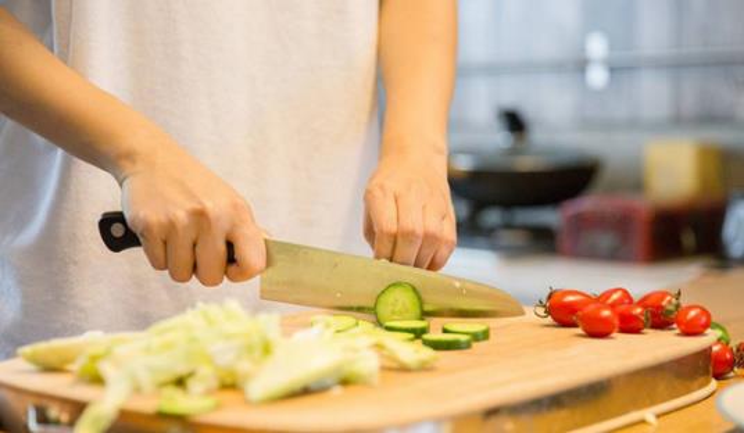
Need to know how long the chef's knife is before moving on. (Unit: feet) 1.1
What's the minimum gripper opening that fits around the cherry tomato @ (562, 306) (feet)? 0.1
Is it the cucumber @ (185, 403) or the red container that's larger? red container
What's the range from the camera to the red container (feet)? 8.6
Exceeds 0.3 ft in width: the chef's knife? no
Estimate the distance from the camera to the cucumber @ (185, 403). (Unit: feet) 4.1
